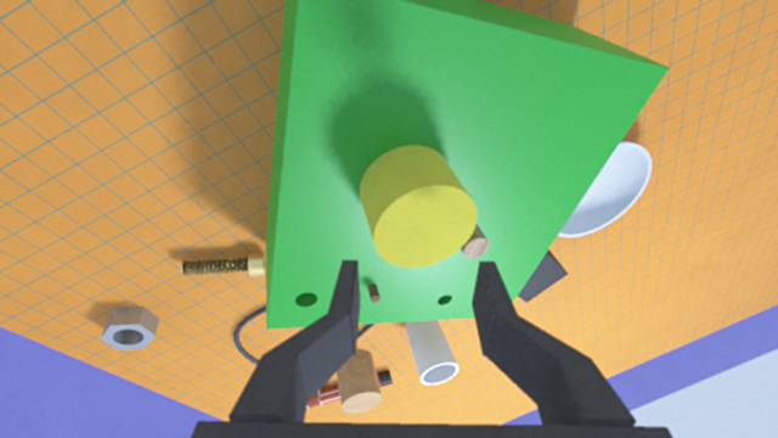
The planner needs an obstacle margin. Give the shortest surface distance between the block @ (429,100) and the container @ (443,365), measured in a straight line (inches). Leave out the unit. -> 3.6
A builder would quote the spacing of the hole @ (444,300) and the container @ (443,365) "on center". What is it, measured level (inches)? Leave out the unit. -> 5.6
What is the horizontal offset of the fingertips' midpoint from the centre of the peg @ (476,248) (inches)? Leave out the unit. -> 2.3
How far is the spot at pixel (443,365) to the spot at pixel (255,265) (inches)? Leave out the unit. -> 8.7
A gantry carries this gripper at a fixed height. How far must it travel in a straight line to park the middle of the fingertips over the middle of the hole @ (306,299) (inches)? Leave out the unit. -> 3.3
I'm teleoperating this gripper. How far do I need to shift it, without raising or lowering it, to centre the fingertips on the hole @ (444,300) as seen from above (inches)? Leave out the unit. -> 4.2
